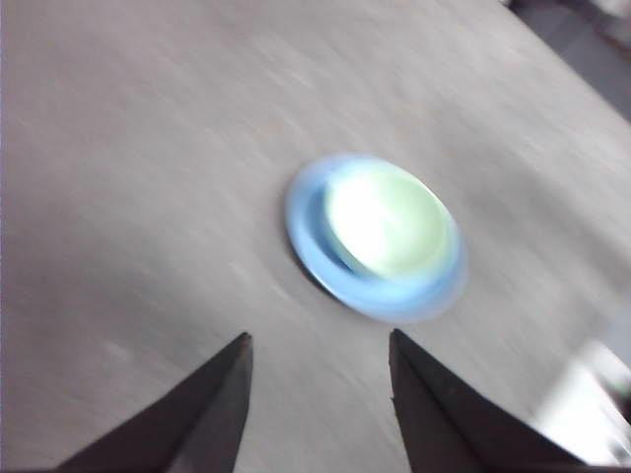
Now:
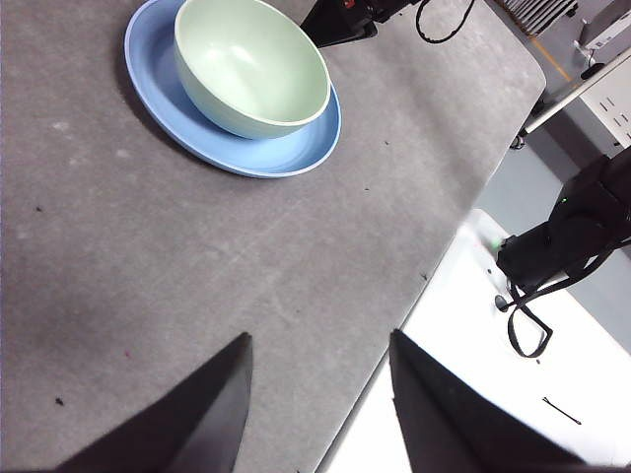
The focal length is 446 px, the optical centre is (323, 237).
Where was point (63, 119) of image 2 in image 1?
[242, 264]
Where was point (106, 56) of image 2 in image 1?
[275, 212]
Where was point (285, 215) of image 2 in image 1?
hidden
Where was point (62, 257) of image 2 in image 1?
hidden
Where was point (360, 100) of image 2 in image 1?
[480, 234]
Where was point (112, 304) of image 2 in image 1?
[261, 417]
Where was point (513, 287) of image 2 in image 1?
out of view
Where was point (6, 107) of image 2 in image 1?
[206, 256]
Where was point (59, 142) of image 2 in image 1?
[238, 283]
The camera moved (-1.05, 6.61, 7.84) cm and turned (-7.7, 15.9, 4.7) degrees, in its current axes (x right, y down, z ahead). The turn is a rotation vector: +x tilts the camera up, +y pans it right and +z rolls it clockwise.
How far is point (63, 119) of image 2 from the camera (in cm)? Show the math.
Match in image 1: (242, 264)
Lens distortion: small
With the camera's turn undone = (242, 264) rotated by (7.7, -15.9, -4.7) degrees = (104, 216)
Shift in y = 216 - 119 = 97 px
Pixels from centre = 216 - 237 = -21 px
Depth = (focal length * move down - pixels from centre * move ahead) / shift = (446 * 6.61 - (-21) * 7.84) / 97 = (2948.06 - (-164.64)) / 97 = 3112.7 / 97 = 32.1 cm
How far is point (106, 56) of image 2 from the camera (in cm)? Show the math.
Match in image 1: (275, 212)
Lens distortion: small
With the camera's turn undone = (275, 212) rotated by (7.7, -15.9, -4.7) degrees = (136, 156)
Shift in y = 156 - 56 = 100 px
Pixels from centre = 156 - 237 = -81 px
Depth = (focal length * move down - pixels from centre * move ahead) / shift = (446 * 6.61 - (-81) * 7.84) / 100 = (2948.06 - (-635.04)) / 100 = 3583.1 / 100 = 35.8 cm
